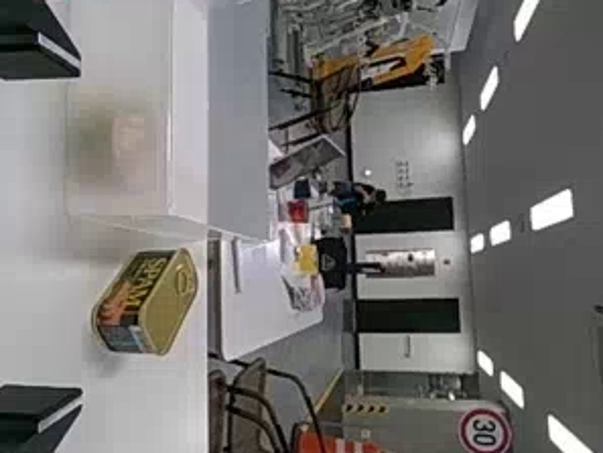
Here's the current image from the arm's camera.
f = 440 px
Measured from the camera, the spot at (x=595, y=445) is 3.5 m away.
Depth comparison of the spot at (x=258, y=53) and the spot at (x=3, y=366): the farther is the spot at (x=258, y=53).
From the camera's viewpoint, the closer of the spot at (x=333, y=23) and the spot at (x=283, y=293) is the spot at (x=283, y=293).
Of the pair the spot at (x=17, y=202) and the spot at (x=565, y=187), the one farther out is the spot at (x=565, y=187).
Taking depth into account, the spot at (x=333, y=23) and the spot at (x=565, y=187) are 2.7 m apart.
